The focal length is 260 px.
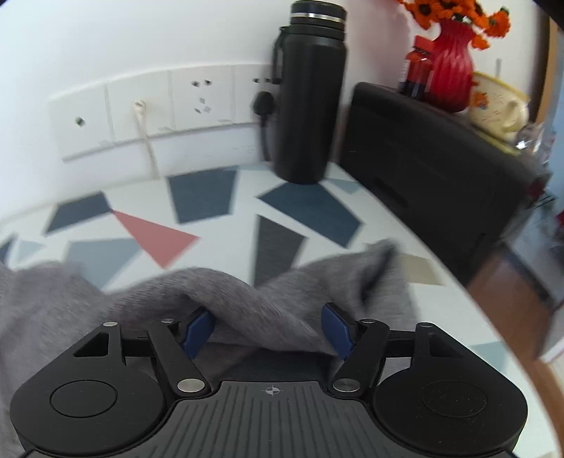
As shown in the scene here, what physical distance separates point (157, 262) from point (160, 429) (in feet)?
0.709

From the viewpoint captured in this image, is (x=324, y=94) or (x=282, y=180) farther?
(x=282, y=180)

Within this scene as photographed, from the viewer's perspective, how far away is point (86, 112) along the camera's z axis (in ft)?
0.827

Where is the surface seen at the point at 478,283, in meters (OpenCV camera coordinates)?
(0.236, 0.060, 0.247)

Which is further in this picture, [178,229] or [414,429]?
[178,229]

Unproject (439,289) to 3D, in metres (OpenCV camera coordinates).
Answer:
(0.165, 0.060, 0.236)

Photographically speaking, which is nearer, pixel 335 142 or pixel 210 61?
pixel 210 61

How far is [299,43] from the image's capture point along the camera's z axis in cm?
25.0

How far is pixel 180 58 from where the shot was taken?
0.898 ft

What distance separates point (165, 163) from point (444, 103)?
0.432 metres

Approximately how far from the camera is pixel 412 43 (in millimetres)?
373

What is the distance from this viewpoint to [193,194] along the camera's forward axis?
32.0 centimetres

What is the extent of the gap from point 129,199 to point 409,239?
0.357 metres

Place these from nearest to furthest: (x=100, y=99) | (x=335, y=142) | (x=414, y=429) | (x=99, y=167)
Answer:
(x=414, y=429), (x=100, y=99), (x=99, y=167), (x=335, y=142)

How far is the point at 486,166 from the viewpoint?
211mm

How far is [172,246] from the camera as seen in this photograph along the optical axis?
24.9 cm

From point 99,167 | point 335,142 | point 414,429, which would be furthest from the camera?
point 335,142

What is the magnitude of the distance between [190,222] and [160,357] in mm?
229

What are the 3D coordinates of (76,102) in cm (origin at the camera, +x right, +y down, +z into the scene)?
(-26.0, -17.2, 23.7)

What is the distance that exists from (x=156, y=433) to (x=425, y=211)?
13.27 inches

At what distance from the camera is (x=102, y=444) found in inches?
1.10

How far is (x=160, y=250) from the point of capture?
0.243 metres

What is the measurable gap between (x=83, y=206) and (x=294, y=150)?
0.977ft
